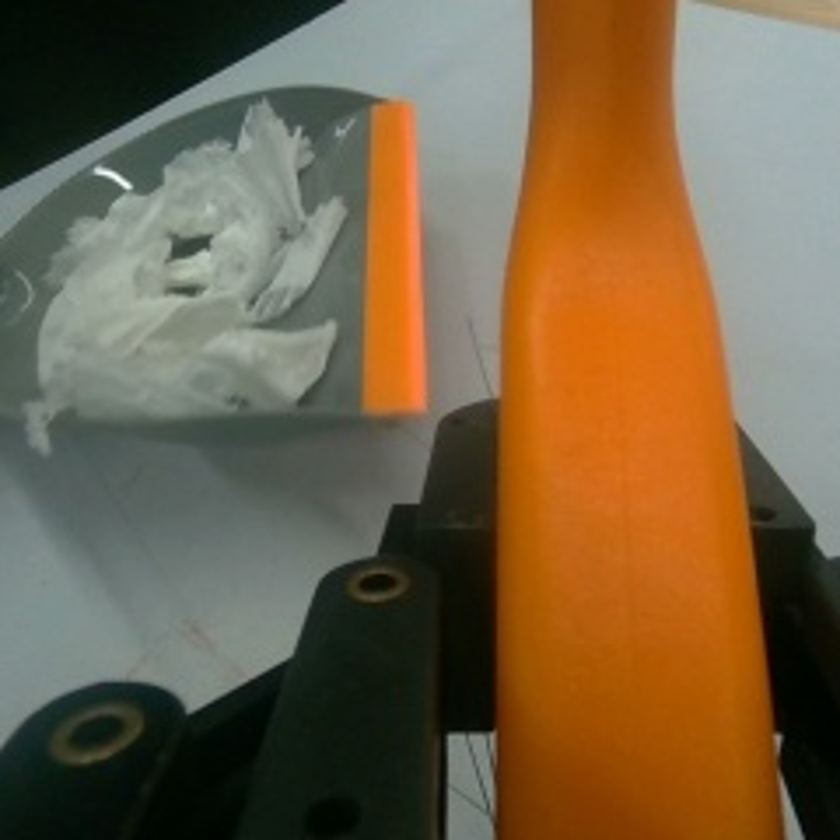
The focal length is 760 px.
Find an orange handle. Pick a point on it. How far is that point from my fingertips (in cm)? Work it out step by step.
Where the fingertips would meet: pixel (573, 463), depth ≈ 11.2 cm
Orange handle: pixel (635, 705), depth ≈ 6.5 cm
Ahead = object depth − fingertip depth = 6.5 − 11.2 = -4.7 cm
Right of the fingertips ≈ 0.2 cm
Down from the fingertips ≈ 1.8 cm
Distance = √(ahead² + right² + down²) = √((-4.7)² + 0.2² + 1.8²) = 5.0 cm
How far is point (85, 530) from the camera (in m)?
0.268
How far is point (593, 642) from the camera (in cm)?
6.7
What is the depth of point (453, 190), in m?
0.355
